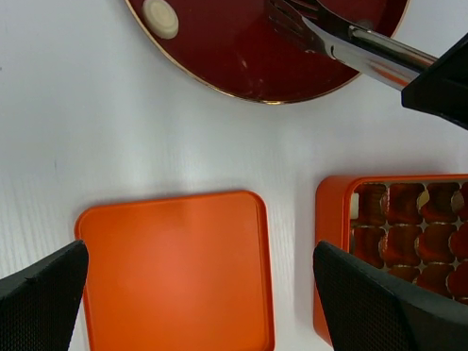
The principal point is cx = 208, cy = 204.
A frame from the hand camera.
Could you estimate the x, y, z coordinates of the orange lid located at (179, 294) relative to the camera? I'd like them in millimeters, and the axes are x right, y up, z backward.

(-29, -90, -371)

